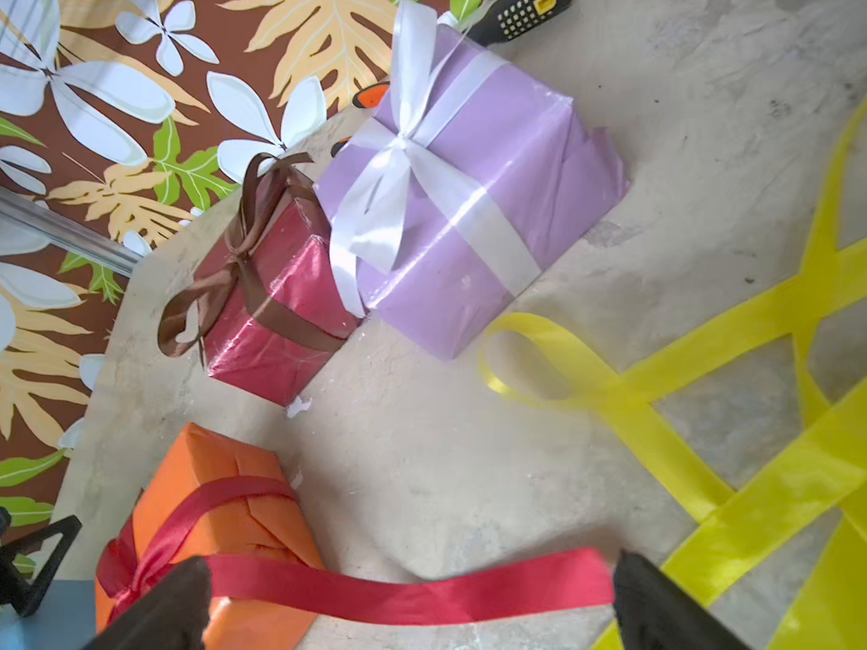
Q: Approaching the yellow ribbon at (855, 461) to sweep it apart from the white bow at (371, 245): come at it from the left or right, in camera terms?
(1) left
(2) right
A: (1) left
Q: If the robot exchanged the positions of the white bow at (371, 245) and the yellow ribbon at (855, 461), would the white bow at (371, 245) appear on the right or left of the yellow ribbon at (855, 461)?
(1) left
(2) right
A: (2) right
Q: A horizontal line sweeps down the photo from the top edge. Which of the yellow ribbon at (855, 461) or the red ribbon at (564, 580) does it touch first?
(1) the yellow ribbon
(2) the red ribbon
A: (1) the yellow ribbon
